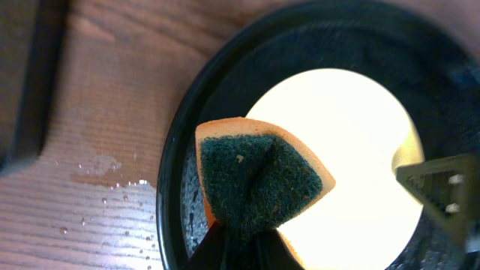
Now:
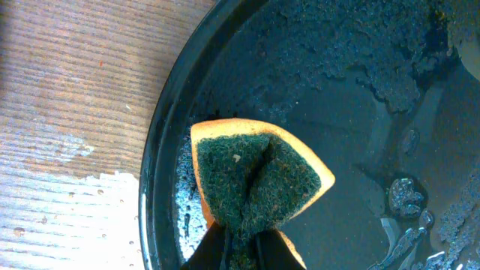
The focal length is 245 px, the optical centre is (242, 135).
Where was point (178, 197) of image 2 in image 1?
[184, 199]
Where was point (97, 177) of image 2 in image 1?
[123, 185]
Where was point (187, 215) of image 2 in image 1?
[191, 214]
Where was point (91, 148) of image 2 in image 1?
[120, 164]
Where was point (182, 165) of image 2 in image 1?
[188, 174]
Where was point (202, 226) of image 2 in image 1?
[204, 222]
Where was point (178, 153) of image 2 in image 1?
[185, 164]
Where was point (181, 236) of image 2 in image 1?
[187, 231]
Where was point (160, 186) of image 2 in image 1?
[172, 189]
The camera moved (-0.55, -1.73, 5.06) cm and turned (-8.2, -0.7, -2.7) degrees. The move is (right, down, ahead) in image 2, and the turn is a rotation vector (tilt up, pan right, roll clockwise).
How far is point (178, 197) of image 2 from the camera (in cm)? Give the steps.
Match in image 1: (184, 199)
Lens distortion: small
With the camera's turn undone = (184, 199) rotated by (8.2, 0.7, 2.7) degrees = (187, 160)
Disparity in y = 160 - 197 = -37 px
Pixels from centre = 160 - 135 = 25 px
Depth = (focal length * move down - pixels from centre * move ahead) / disparity = (245 * (-1.73) - 25 * 5.06) / (-37) = (-423.85 - 126.5) / (-37) = -550.35 / (-37) = 14.9 cm
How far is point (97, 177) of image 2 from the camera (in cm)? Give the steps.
Match in image 1: (123, 185)
Lens distortion: small
With the camera's turn undone = (123, 185) rotated by (8.2, 0.7, 2.7) degrees = (127, 144)
Disparity in y = 144 - 177 = -33 px
Pixels from centre = 144 - 135 = 9 px
Depth = (focal length * move down - pixels from centre * move ahead) / disparity = (245 * (-1.73) - 9 * 5.06) / (-33) = (-423.85 - 45.54) / (-33) = -469.39 / (-33) = 14.2 cm
